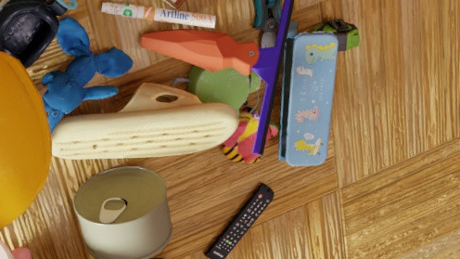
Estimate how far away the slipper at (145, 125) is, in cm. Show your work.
Edge pixels: (55, 128), (237, 123)
True span parallel to the image plane: about 24.4 cm
Apparent span = sqrt((237 - 55)^2 + (128 - 123)^2) = 182 px
Focal length: about 850 px
Distance from the camera = focal length * true span / apparent span = 850 * 24.4 / 182 = 114.0 cm
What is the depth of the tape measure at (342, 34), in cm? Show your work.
Edge pixels: (323, 22), (357, 46)
True span parallel to the image plane: about 5.9 cm
Apparent span = sqrt((357 - 323)^2 + (46 - 22)^2) = 42 px
Distance from the camera = focal length * true span / apparent span = 850 * 5.9 / 42 = 119.4 cm
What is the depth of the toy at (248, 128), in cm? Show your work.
Edge pixels: (257, 112), (232, 160)
True span parallel to the image plane: about 7.8 cm
Apparent span = sqrt((257 - 232)^2 + (160 - 112)^2) = 54 px
Distance from the camera = focal length * true span / apparent span = 850 * 7.8 / 54 = 122.8 cm
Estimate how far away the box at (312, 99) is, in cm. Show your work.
Edge pixels: (313, 32), (302, 166)
True span parallel to the image plane: about 19.3 cm
Apparent span = sqrt((313 - 302)^2 + (166 - 32)^2) = 134 px
Distance from the camera = focal length * true span / apparent span = 850 * 19.3 / 134 = 122.4 cm
